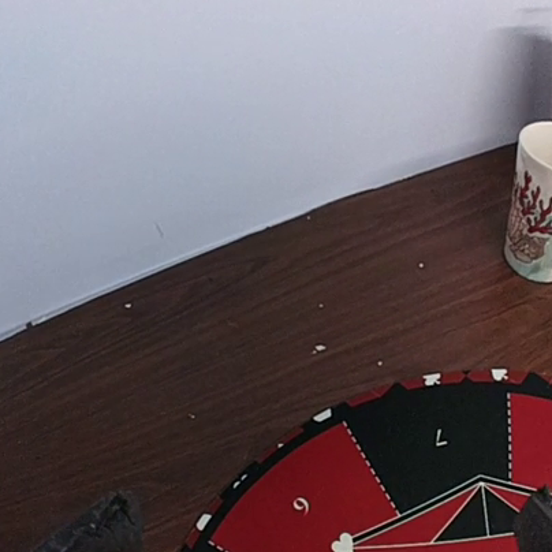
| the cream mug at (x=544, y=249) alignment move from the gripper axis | Right 199 mm, down 46 mm. |
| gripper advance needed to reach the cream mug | 316 mm. |
